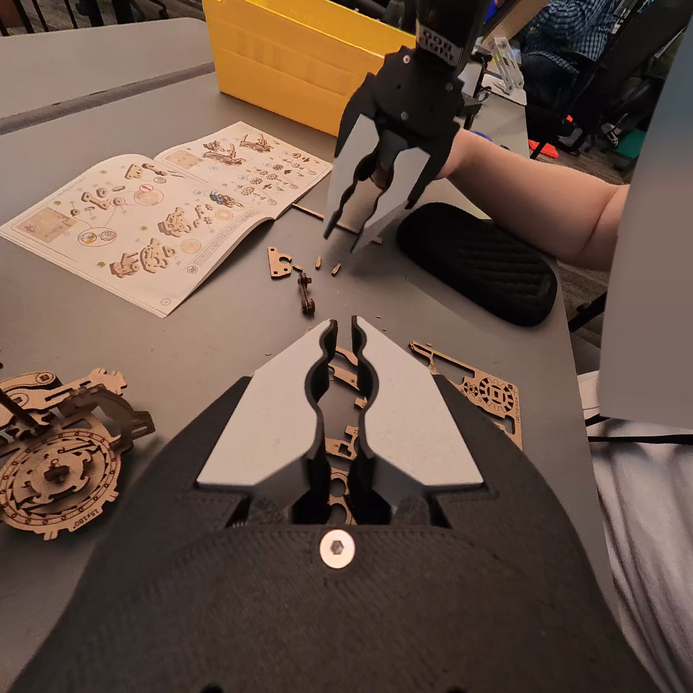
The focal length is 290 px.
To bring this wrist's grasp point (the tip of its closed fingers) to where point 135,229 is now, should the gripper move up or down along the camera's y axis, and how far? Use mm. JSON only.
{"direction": "up", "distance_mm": 79}

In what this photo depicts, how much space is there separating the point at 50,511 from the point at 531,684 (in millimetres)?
178

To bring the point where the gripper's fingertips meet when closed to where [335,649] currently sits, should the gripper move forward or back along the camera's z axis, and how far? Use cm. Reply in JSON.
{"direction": "back", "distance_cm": 11.3}

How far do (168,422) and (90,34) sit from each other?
2.022 ft

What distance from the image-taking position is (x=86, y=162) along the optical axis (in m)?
0.272

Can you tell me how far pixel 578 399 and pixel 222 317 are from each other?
310 mm

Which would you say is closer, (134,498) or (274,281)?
(134,498)

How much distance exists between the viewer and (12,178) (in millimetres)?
240

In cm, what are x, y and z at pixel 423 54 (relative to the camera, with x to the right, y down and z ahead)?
(6.2, -23.4, 23.3)

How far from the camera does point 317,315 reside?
240 millimetres

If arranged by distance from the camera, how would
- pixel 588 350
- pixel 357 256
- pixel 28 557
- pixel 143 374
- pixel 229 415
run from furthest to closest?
pixel 588 350, pixel 357 256, pixel 143 374, pixel 28 557, pixel 229 415

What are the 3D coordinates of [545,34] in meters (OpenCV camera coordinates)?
(0.947, -1.482, 1.380)

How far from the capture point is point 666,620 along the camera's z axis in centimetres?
18.3

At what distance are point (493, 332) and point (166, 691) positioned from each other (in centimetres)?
30.0

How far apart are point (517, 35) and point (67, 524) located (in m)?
2.583

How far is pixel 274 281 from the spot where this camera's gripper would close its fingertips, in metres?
0.121

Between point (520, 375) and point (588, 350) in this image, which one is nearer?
point (520, 375)

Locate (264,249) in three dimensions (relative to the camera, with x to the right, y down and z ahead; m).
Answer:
(-0.076, -0.089, 0.267)

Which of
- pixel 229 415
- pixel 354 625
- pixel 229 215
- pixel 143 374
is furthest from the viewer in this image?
pixel 229 215

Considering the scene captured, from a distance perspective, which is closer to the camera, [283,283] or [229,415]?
[229,415]

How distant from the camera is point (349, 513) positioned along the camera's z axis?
0.162m

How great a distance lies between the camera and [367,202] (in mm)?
355

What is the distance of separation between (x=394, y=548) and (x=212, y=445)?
0.048m

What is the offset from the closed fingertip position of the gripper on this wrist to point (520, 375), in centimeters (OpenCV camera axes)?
(15.5, 4.0, 10.6)

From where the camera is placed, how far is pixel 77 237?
0.716ft

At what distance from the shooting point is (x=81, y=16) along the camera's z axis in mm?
2143

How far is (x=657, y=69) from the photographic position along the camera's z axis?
9.437ft
